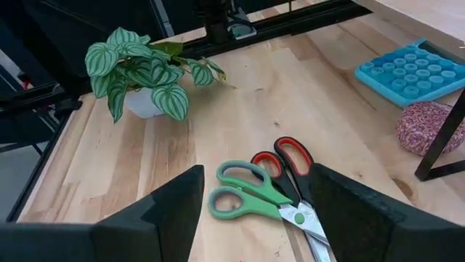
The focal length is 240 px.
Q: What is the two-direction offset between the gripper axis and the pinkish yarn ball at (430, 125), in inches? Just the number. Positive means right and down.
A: (8.0, 1.0)
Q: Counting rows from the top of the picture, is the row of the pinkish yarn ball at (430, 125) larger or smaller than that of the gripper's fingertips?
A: smaller
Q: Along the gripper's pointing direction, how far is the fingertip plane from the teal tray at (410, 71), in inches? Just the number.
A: 9.9
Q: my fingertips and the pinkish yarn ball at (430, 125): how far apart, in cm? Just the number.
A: 25.1
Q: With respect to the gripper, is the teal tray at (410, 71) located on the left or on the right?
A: right
